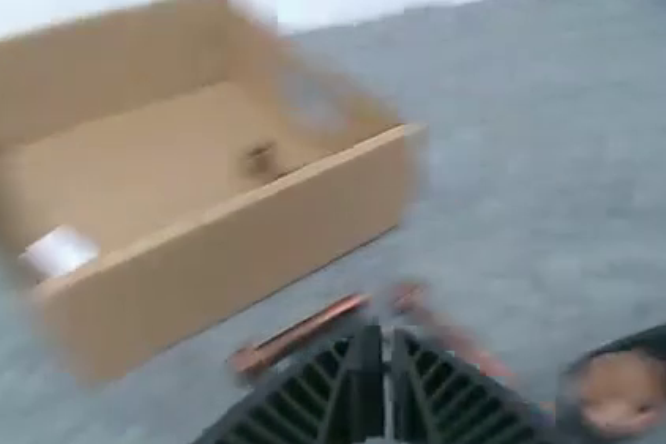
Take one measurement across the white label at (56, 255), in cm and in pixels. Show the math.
True span ≈ 2.8 cm
Endpoints: (36, 269), (84, 237)
Apparent span = √((84 - 36)² + (269 - 237)²) = 58 px
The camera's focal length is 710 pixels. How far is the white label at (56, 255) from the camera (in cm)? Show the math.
Distance from the camera = focal length × true span / apparent span = 710 × 2.8 / 58 = 34.3 cm
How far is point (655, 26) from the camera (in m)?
0.624
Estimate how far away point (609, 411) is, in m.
0.173
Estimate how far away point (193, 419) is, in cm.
30.1
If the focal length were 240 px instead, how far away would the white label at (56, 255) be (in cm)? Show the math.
Distance from the camera = focal length × true span / apparent span = 240 × 2.8 / 58 = 11.6 cm
